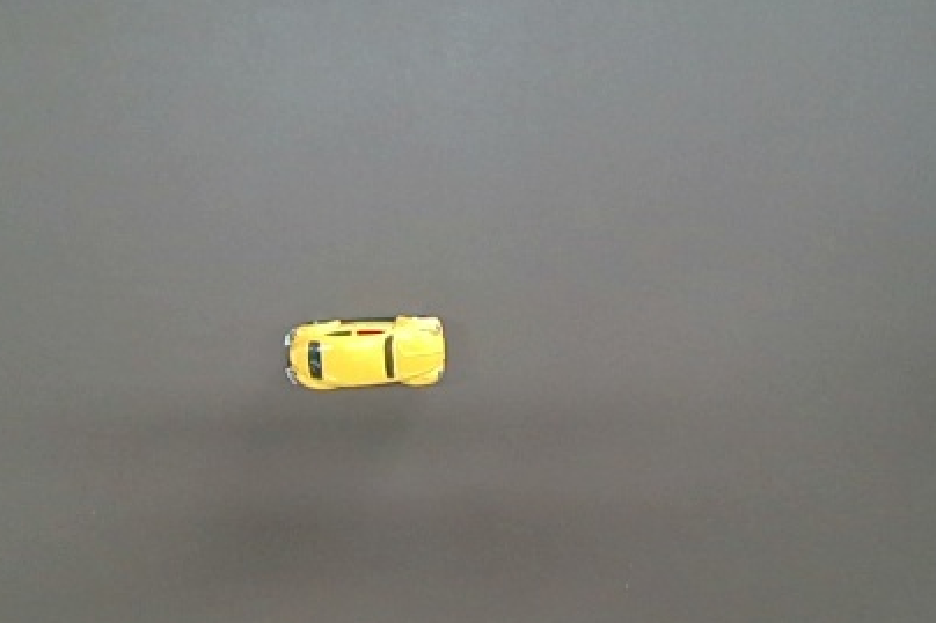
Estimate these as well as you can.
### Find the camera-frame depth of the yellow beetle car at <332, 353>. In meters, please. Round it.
Approx. 0.60 m

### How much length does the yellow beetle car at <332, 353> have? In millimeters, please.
Approx. 105 mm

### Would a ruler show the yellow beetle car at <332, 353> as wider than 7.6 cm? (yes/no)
No

